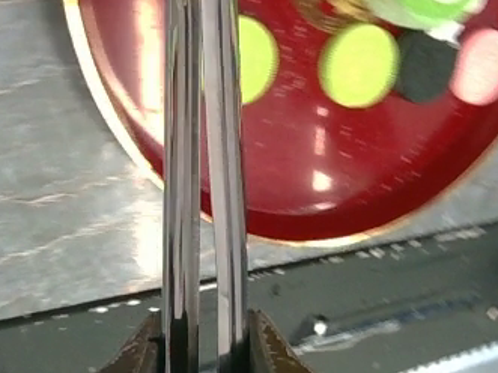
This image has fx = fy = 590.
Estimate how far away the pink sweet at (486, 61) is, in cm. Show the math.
Real size ~ 4.5 cm
Opposite edges: (475, 105), (495, 31)
Size in the image = sqrt((495 - 475)**2 + (105 - 31)**2) = 77 px
Depth = focal length * real size / size in the image = 590 * 4.5 / 77 = 34.5 cm
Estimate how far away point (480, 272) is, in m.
0.451
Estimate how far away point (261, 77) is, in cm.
30.5
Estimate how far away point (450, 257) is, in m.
0.432
